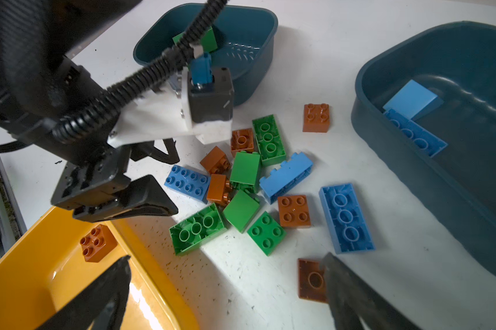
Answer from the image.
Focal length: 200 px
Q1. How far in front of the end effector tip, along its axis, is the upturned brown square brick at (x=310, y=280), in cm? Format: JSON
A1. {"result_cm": 5.3}

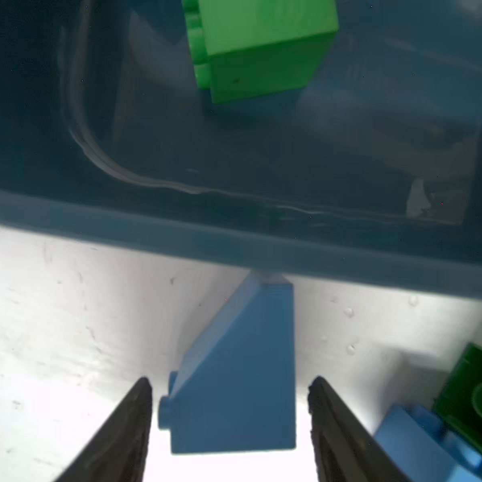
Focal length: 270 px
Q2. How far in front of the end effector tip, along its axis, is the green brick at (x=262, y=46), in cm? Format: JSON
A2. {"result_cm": 3.1}

